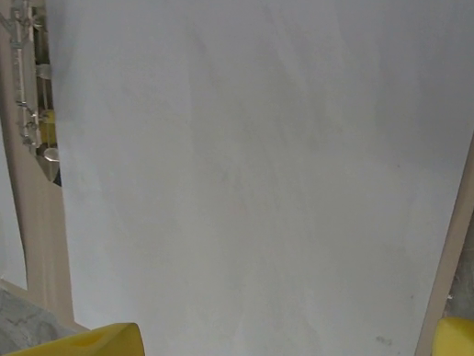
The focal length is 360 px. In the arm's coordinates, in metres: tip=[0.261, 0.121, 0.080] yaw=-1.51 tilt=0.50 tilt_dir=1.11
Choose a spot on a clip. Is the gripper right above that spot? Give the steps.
Clip: at (26, 83)
Going straight down, the gripper lands at: (354, 255)
Offset right in the picture ~ -0.200 m
Offset up in the picture ~ 0.084 m
Picture right, in the arm's axes = (cos(yaw), sin(yaw)) = (cos(-1.51), sin(-1.51)) = (0.061, -0.998)
Picture up, in the arm's axes = (-sin(yaw), cos(yaw)) = (0.998, 0.061)
Move = offset right * picture right + offset up * picture up = -0.200 * (0.061, -0.998) + 0.084 * (0.998, 0.061) = (0.072, 0.205) m
New position = tip + move = (0.261, 0.121) + (0.072, 0.205) = (0.333, 0.326) m
Length of the move = sqrt(0.072**2 + 0.205**2) = 0.217 m
Lined up (within 0.02 m)? 0.217 >= 0.02, so no
